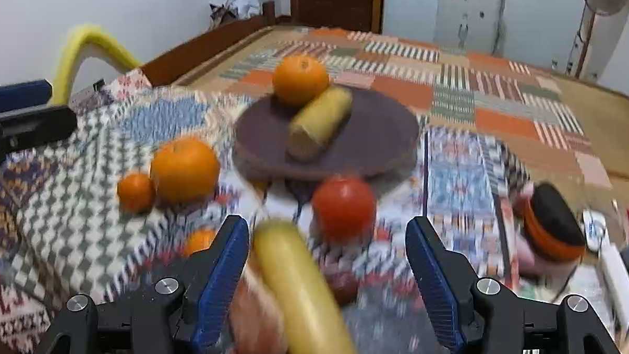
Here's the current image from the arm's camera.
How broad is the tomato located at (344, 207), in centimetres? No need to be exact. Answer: The tomato located at (344, 207): about 5 cm.
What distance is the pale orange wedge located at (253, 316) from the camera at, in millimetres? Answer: About 133 mm.
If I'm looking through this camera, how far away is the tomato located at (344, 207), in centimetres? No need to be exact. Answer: I'd estimate 22 cm.
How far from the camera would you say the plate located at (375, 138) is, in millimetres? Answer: Somewhere near 337 mm.
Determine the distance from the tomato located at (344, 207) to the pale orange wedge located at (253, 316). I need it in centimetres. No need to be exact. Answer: approx 10 cm
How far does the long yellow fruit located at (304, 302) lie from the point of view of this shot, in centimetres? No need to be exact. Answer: 16 cm or so.
